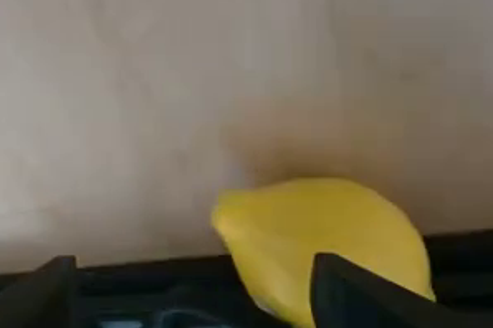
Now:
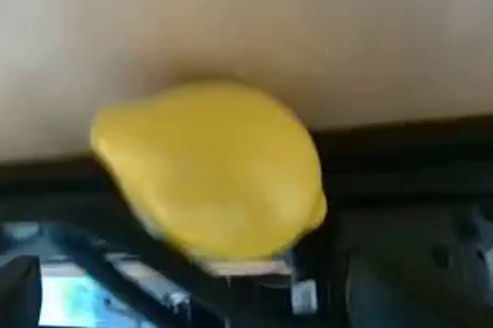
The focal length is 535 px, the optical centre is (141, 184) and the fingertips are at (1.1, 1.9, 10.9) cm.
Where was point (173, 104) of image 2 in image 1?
[286, 190]
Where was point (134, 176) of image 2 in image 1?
[250, 252]
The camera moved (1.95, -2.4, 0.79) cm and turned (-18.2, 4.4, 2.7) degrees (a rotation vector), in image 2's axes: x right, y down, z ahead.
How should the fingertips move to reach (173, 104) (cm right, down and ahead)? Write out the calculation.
In image 1: (286, 190)
Lens distortion: small
Without the rotation = (286, 190) rotated by (18.2, -4.4, -2.7) degrees = (245, 10)
Parallax in y = 10 - 104 = -94 px
Pixels from centre = 10 - 184 = -174 px
Depth = (focal length * move down - pixels from centre * move ahead) / parallax = (535 * (-2.4) - (-174) * 0.79) / (-94) = (-1284 - (-137.46)) / (-94) = -1146.54 / (-94) = 12.2 cm
Right of the camera = (x - centre x) * depth / focal length = (173 - 141) * 12.2 / 535 = 0.7 cm
Down from the camera = (y - centre y) * depth / focal length = (104 - 184) * 12.2 / 535 = -1.8 cm
Offset = (right, down, depth) - fingertips = (0.7, -1.8, 12.2) - (1.1, 1.9, 10.9) = (-0.4, -3.7, 1.3) cm
Would closing now pinch that exact spot? no
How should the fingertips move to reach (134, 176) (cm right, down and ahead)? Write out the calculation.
In image 1: (250, 252)
Lens distortion: small
Without the rotation = (250, 252) rotated by (18.2, -4.4, -2.7) degrees = (208, 76)
Parallax in y = 76 - 176 = -100 px
Pixels from centre = 76 - 184 = -108 px
Depth = (focal length * move down - pixels from centre * move ahead) / parallax = (535 * (-2.4) - (-108) * 0.79) / (-100) = (-1284 - (-85.32)) / (-100) = -1198.68 / (-100) = 12.0 cm
Right of the camera = (x - centre x) * depth / focal length = (134 - 141) * 12.0 / 535 = -0.2 cm
Down from the camera = (y - centre y) * depth / focal length = (176 - 184) * 12.0 / 535 = -0.2 cm
Offset = (right, down, depth) - fingertips = (-0.2, -0.2, 12.0) - (1.1, 1.9, 10.9) = (-1.3, -2.1, 1.1) cm
Would closing now pinch that exact spot? no
